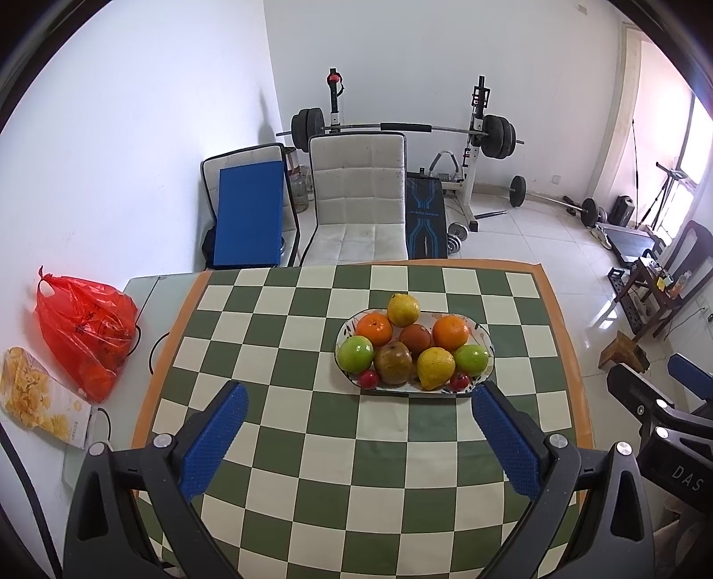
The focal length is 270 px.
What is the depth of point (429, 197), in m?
1.750
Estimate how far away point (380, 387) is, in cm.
41.3
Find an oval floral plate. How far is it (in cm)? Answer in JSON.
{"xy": [479, 336], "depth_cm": 46.2}
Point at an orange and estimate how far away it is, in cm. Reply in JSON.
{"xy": [449, 330], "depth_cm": 43.5}
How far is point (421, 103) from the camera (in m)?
1.643
